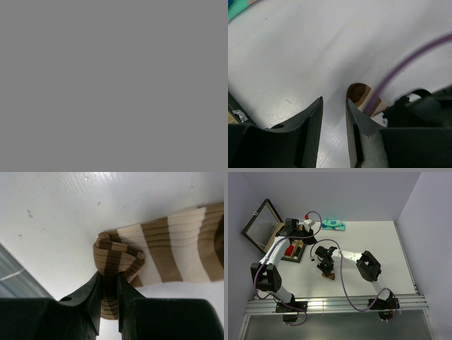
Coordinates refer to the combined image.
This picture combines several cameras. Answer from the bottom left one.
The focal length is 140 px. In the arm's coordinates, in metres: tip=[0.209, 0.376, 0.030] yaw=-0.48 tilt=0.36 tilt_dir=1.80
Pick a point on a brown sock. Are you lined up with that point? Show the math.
Brown sock: at (164, 249)
Spot straight below the gripper: (109, 272)
Offset right in the picture: about 0.051 m
Offset up in the picture: about 0.029 m
Picture right, in the arm's axes = (cos(yaw), sin(yaw)) = (cos(-0.48), sin(-0.48)) = (0.887, -0.462)
Picture up, in the arm's axes = (-sin(yaw), cos(yaw)) = (0.462, 0.887)
Move = offset right * picture right + offset up * picture up = 0.051 * (0.887, -0.462) + 0.029 * (0.462, 0.887) = (0.059, 0.002) m
Goal = tip + move = (0.209, 0.376) + (0.059, 0.002) = (0.268, 0.378) m
Distance to move = sqrt(0.059^2 + 0.002^2) = 0.059 m
Lined up (within 0.02 m)? 0.059 >= 0.02, so no
